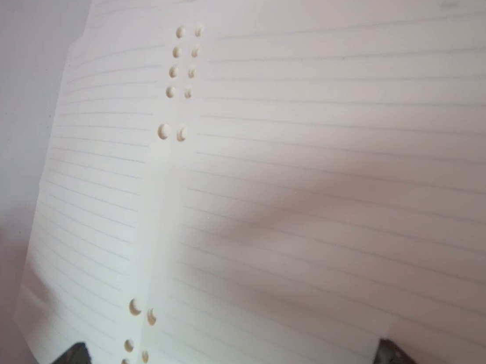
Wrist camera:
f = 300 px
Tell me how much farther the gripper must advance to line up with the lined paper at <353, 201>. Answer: About 3.4 centimetres.
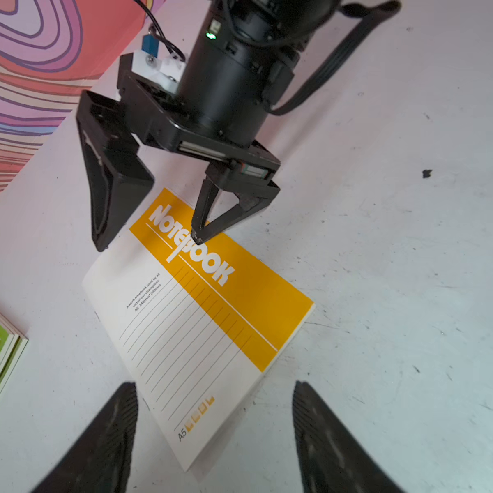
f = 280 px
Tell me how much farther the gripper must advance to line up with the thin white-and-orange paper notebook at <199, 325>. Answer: About 11.3 centimetres.
